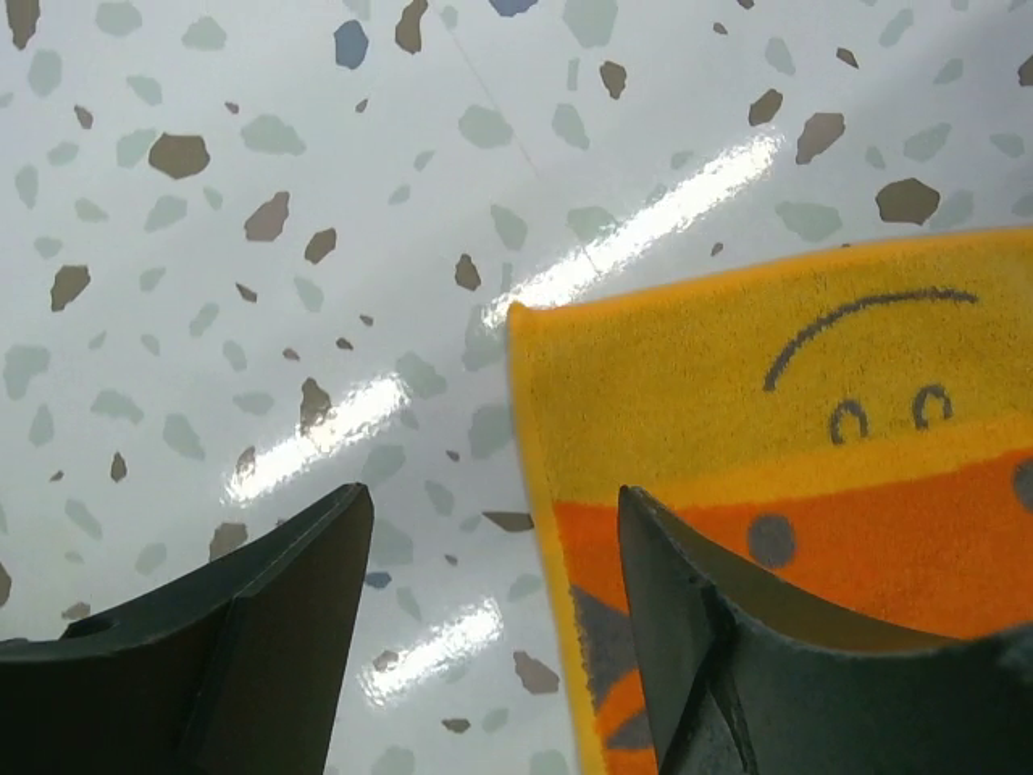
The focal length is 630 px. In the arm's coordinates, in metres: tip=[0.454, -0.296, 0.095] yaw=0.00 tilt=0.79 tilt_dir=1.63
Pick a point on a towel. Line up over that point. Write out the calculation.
Towel: pixel (827, 407)
Going straight down, the gripper lands at: (513, 450)
Error right in the picture: about 0.109 m
Error up in the picture: about 0.016 m
Picture right, in the arm's axes = (cos(yaw), sin(yaw)) = (cos(0.00), sin(0.00)) = (1.000, 0.000)
Picture up, in the arm's axes = (-sin(yaw), cos(yaw)) = (0.000, 1.000)
Move = error right * picture right + error up * picture up = 0.109 * (1.000, 0.000) + 0.016 * (0.000, 1.000) = (0.109, 0.016) m
New position = tip + move = (0.454, -0.296) + (0.109, 0.016) = (0.563, -0.280) m
Distance to move = sqrt(0.109^2 + 0.016^2) = 0.110 m
Lined up before the move (within 0.02 m)? 0.110 >= 0.02, so no
